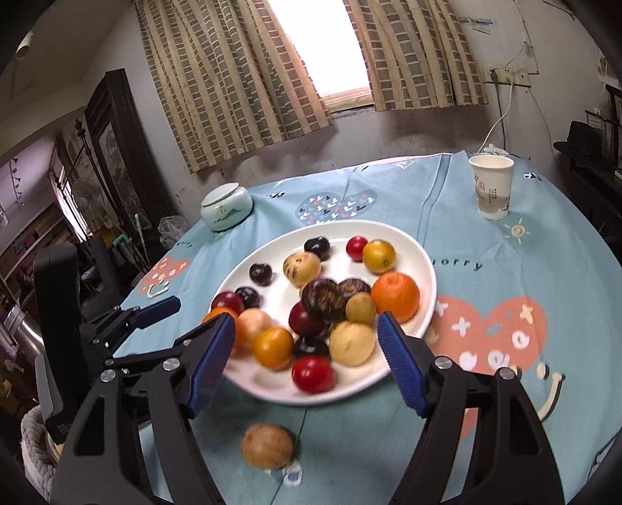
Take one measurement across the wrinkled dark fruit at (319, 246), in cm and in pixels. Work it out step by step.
Real size ≈ 3.5 cm
Endpoints: (308, 239), (329, 253)
Size in the image = sqrt((329 - 308)^2 + (253 - 239)^2) = 25 px
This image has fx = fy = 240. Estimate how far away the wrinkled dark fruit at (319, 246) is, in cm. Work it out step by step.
Distance from the camera = focal length * real size / size in the image = 240 * 3.5 / 25 = 33.6 cm
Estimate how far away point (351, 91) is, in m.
0.859
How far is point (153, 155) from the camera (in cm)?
134.4
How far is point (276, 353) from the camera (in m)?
0.195
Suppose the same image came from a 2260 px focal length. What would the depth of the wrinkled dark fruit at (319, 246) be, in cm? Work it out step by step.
Distance from the camera = focal length * real size / size in the image = 2260 * 3.5 / 25 = 316.4 cm
